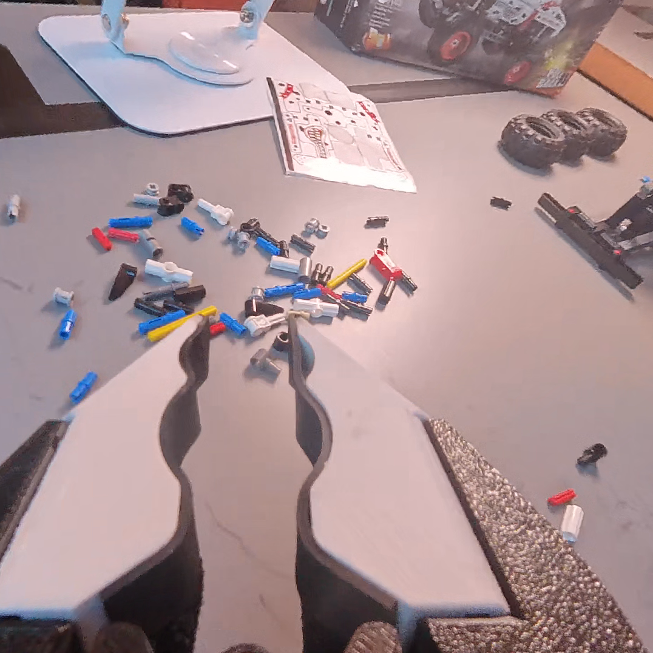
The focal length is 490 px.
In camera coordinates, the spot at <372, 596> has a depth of 6 centimeters.
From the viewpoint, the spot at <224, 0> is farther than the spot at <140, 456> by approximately 190 centimeters.
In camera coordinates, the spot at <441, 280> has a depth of 34 centimeters.
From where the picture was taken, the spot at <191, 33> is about 42 centimeters away.
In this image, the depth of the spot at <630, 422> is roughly 31 centimeters.
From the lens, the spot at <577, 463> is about 27 centimeters away.
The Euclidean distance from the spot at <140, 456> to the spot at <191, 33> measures 44 centimeters.
